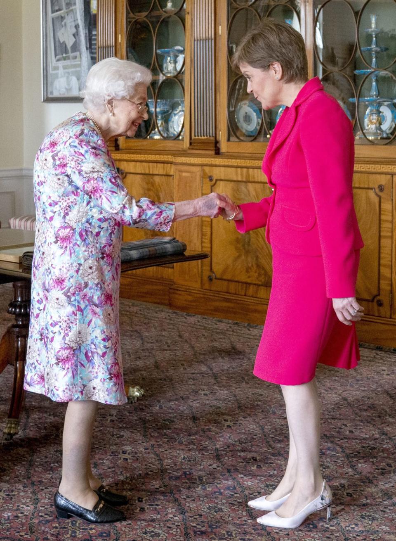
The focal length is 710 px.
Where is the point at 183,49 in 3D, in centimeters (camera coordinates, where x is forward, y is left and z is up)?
(514, 10, 160)

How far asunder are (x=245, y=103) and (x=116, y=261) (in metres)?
2.87

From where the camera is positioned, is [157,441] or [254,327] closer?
[157,441]

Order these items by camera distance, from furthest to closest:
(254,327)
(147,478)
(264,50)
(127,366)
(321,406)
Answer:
(254,327) → (127,366) → (321,406) → (147,478) → (264,50)

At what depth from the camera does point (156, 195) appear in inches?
212

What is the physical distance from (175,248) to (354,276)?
1.39 meters

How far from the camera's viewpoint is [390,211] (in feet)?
13.4

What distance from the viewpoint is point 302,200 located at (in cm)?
201

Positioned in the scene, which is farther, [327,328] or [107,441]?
[107,441]

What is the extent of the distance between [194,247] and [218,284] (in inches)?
13.0

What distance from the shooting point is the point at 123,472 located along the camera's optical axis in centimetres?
260

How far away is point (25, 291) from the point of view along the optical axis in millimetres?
3078

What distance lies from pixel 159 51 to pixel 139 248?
2.62m

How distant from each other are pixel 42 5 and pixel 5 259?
4252 mm

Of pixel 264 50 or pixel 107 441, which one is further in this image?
pixel 107 441

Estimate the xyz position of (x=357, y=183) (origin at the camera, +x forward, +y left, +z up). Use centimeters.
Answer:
(418, -94, 51)

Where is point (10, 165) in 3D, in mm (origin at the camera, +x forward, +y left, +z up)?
(6828, 1811, 1012)

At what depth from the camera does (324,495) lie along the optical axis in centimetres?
219

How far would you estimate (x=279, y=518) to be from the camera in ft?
7.24

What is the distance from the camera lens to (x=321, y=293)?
204cm

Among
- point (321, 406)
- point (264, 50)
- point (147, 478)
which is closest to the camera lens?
point (264, 50)

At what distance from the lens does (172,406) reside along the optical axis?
3.29 meters

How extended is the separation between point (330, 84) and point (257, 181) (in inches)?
29.7
